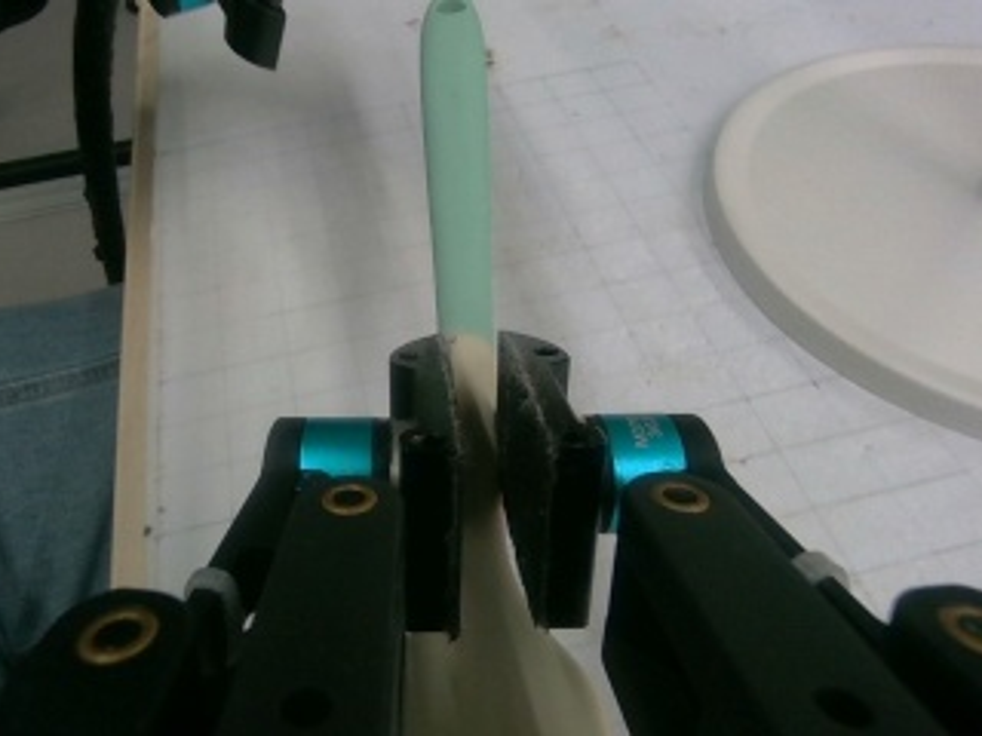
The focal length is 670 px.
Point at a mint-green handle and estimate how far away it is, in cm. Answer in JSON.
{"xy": [455, 185], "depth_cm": 11.3}
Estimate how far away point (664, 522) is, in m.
0.065
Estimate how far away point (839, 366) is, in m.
0.213
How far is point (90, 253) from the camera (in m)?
1.240
